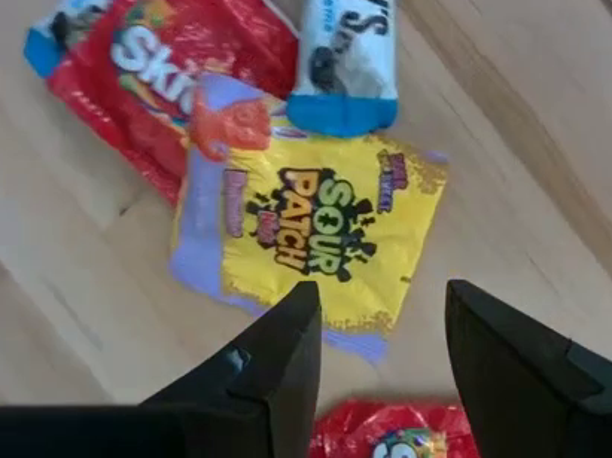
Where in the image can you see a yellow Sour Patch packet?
(307,228)

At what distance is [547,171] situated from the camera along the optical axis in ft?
0.457

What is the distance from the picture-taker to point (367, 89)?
0.449 ft

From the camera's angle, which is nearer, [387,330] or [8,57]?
[387,330]

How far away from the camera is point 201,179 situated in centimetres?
15.7

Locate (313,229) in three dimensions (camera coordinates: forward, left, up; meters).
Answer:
(0.153, -0.003, 0.000)

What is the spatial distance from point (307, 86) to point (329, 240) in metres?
0.047

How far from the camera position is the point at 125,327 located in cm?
19.2

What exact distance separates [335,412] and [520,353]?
0.372 feet

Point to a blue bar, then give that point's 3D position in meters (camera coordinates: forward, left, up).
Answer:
[350,34], at (0.132, -0.013, 0.053)

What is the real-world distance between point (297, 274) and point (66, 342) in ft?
0.345

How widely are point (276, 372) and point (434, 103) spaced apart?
0.354ft

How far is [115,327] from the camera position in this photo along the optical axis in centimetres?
19.3

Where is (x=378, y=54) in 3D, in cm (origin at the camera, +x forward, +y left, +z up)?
(13.3, -2.1, 4.9)

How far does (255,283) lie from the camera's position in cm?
16.8

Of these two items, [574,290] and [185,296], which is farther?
[185,296]

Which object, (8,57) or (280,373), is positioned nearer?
(280,373)

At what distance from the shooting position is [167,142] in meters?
0.162

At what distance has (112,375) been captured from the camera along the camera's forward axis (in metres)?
0.198
